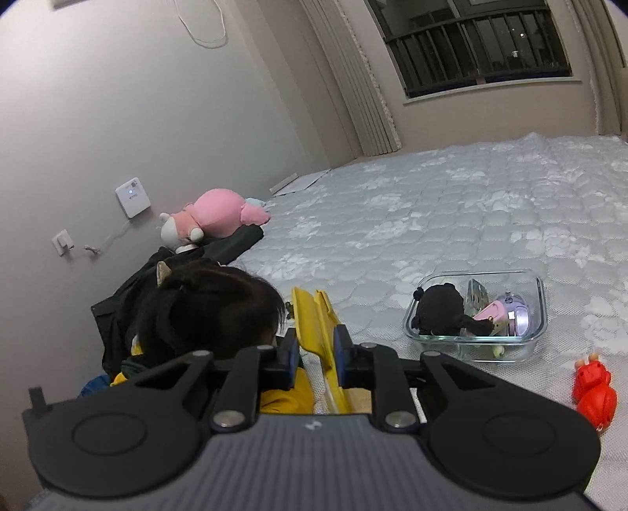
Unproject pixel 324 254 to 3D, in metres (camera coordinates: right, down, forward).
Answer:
(0.024, -0.030, 0.763)

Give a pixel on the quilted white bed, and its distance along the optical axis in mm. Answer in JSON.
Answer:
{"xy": [432, 204], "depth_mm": 766}

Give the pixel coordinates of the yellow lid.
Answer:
[318,334]

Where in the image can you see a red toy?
(593, 389)

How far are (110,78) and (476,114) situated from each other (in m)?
2.328

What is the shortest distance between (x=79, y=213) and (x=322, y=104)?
180.1 centimetres

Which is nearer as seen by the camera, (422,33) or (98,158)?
(98,158)

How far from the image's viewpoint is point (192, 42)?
1.242m

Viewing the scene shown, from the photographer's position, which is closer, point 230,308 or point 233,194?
point 230,308

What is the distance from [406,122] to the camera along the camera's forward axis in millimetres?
2044

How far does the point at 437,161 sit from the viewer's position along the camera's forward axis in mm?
1090

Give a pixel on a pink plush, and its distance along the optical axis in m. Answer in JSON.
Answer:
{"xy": [216, 216], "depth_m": 1.161}

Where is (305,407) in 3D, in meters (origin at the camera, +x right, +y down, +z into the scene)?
(-0.012, 0.178, 0.339)

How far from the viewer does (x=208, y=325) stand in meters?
0.292

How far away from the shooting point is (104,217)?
1060mm

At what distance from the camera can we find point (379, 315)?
484 millimetres

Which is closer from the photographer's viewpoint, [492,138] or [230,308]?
[230,308]

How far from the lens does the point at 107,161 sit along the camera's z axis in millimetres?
1038

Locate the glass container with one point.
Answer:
(477, 315)

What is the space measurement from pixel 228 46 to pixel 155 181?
40.26 inches

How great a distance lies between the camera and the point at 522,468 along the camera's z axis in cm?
3.4

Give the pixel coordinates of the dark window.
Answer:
(479, 47)

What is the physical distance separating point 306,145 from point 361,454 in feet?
6.718
